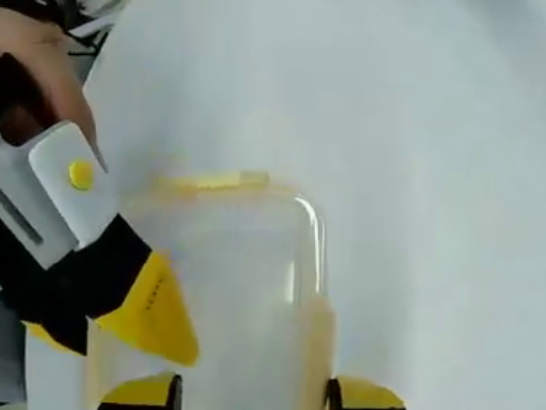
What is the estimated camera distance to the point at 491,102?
21.9 cm

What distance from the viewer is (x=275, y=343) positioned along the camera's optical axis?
17.9cm

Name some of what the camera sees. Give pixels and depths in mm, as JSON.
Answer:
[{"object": "container", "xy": [234, 327], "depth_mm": 186}]

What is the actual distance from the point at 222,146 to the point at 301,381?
179 millimetres

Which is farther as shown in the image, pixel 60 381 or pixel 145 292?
pixel 60 381

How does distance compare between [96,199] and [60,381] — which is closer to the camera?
[96,199]

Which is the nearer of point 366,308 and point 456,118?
point 366,308

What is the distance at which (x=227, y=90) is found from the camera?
256mm

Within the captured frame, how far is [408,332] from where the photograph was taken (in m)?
0.169

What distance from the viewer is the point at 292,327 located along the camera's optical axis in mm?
181

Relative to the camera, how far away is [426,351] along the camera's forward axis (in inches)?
6.41

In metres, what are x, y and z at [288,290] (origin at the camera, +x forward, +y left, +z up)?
(0.190, -0.010, -0.054)

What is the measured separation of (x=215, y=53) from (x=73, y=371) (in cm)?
32.3

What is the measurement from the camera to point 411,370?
0.525 feet

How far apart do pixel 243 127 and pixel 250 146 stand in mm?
20

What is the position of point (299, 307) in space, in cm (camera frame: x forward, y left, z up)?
(18.5, -1.8, -6.4)

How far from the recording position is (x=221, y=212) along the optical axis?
0.708ft
